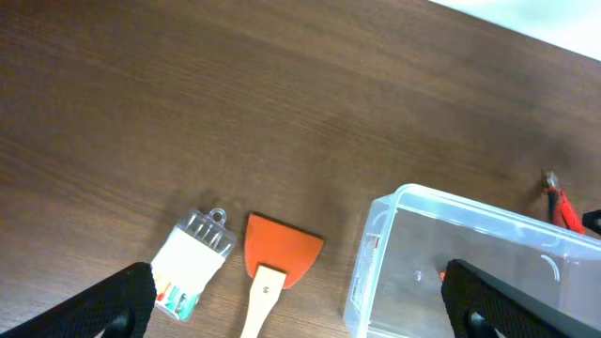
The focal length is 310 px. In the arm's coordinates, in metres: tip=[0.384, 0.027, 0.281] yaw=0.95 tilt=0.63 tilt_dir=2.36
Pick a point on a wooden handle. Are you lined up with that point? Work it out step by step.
Wooden handle: pixel (268, 283)
Where the gripper would land if lowered straight down: (274, 234)
Offset right in the image ≈ -0.006 m
Offset up in the image ≈ -0.055 m
Image right, in the arm's axes = (cos(yaw), sin(yaw)) = (cos(0.95), sin(0.95)) = (0.582, 0.813)
Image up, in the arm's axes = (-sin(yaw), cos(yaw)) = (-0.813, 0.582)
Move = offset right × image right + offset up × image up = -0.006 × (0.582, 0.813) + (-0.055) × (-0.813, 0.582) = (0.041, -0.037) m
New position = tip + move = (0.384, 0.027) + (0.041, -0.037) = (0.425, -0.010) m
Distance to move = √(0.041² + (-0.037)²) = 0.055 m
Lined up (within 0.02 m)? 0.055 ≥ 0.02, so no
